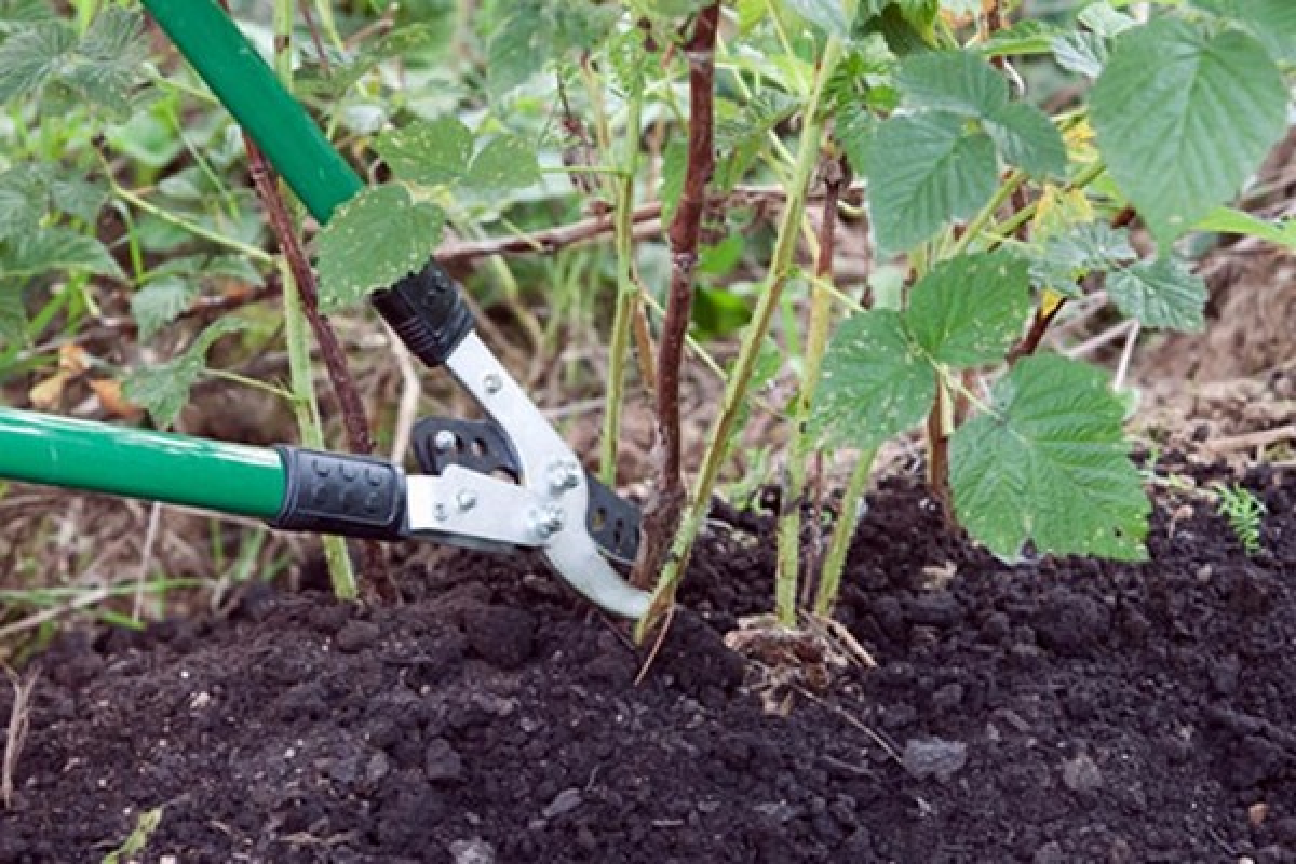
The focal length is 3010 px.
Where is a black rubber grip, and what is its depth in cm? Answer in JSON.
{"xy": [342, 495], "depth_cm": 151.5}
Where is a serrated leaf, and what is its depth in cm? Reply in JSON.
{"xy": [1186, 119], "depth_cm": 127.0}
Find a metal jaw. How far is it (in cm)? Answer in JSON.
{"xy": [523, 500], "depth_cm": 159.1}
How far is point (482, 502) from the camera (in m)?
1.565
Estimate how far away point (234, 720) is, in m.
1.637
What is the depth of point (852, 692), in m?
1.631
